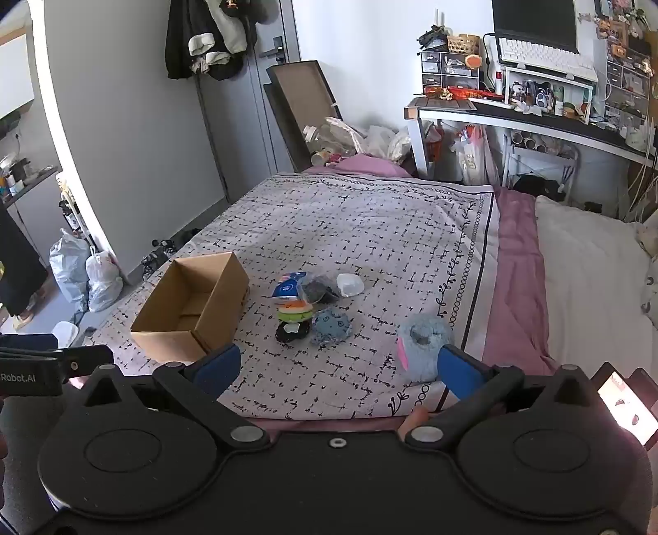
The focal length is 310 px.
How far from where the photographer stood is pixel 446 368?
11.7 centimetres

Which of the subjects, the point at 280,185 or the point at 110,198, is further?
the point at 110,198

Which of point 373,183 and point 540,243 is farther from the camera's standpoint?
point 373,183

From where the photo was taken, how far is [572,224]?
611 millimetres

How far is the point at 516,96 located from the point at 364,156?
0.584 metres

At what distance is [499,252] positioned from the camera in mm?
572

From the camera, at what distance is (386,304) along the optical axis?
50.6 centimetres

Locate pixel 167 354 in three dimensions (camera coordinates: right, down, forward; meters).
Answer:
(-0.280, 0.136, 0.434)

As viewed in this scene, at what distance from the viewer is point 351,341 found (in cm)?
45.5

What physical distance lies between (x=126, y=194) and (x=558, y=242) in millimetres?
1806

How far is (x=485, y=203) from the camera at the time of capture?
70.7 centimetres

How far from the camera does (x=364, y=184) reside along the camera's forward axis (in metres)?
0.871

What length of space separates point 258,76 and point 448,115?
1.100 meters

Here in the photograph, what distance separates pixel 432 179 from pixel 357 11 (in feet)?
2.639

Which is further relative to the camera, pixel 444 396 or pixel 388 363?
pixel 388 363

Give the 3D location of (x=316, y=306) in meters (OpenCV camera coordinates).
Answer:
(-0.036, 0.059, 0.521)

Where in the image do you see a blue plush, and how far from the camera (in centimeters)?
(423, 345), 36.9 centimeters

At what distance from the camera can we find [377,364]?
1.376 feet
